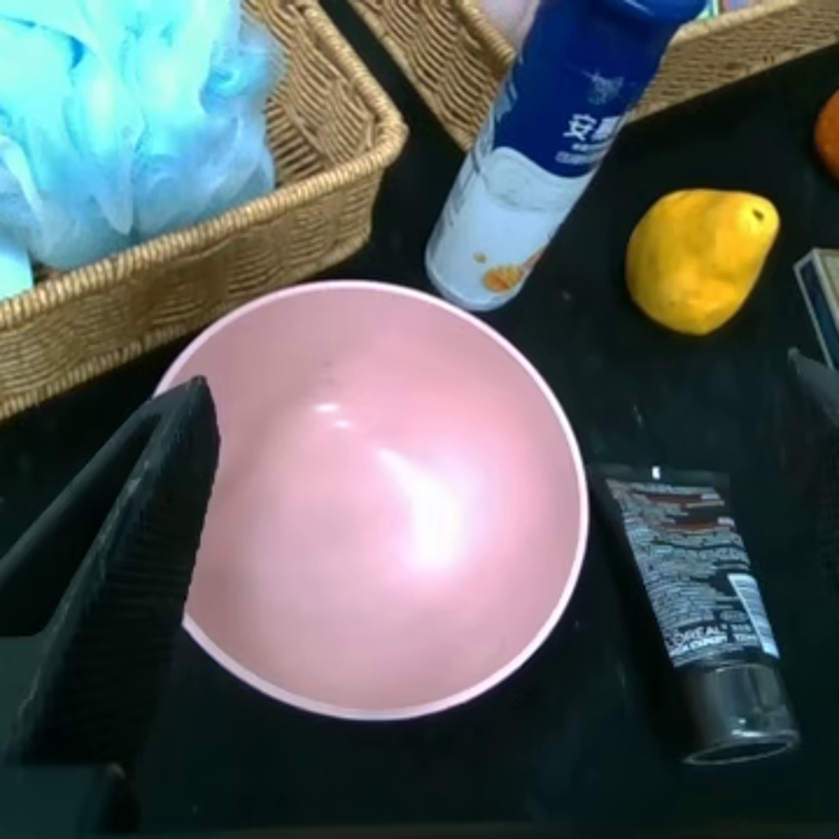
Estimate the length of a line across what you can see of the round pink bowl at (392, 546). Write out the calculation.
Physical size ≈ 14.6 cm
Opposite edges: (355, 284), (402, 717)
Size in the image = sqrt((402 - 355)^2 + (717 - 284)^2) = 436 px
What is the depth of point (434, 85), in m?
0.41
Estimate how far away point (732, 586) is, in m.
0.31
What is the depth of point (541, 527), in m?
0.27
